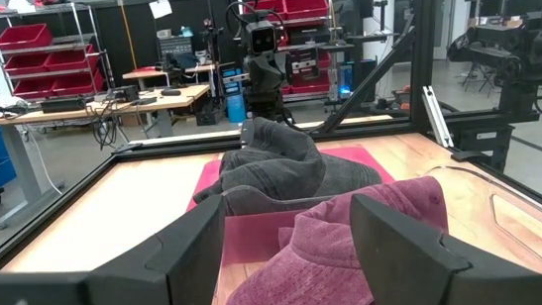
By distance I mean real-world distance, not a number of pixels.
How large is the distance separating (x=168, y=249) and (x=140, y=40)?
14.810ft

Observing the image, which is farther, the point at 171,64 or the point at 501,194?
the point at 171,64

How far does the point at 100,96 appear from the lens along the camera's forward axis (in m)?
2.168

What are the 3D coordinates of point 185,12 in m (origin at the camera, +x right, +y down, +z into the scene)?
(-1.060, -1.736, 3.938)

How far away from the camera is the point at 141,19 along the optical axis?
3.953 meters

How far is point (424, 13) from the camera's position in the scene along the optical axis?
0.687 metres

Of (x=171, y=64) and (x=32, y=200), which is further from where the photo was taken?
(x=171, y=64)

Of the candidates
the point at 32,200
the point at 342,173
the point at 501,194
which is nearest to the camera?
the point at 342,173

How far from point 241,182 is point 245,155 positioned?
0.232 feet

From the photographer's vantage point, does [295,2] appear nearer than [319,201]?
No

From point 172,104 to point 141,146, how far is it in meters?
1.154

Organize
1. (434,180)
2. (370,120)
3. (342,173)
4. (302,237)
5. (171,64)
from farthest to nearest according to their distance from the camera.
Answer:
1. (171,64)
2. (370,120)
3. (342,173)
4. (434,180)
5. (302,237)

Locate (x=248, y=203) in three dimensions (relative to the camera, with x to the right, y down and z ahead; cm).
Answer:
(-2.5, 5.4, 33.9)

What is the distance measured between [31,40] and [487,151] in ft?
15.646

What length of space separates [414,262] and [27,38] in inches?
196.49

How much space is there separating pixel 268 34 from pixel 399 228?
548mm

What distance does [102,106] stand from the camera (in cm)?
198.9

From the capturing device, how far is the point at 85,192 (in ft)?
2.025

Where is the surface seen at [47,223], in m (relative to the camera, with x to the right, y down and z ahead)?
(-0.369, 0.117, 0.509)

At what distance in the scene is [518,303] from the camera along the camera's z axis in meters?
0.046

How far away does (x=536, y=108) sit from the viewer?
2.574 feet

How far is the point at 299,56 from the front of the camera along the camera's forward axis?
23.33 inches

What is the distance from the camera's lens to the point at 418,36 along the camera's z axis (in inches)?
27.78
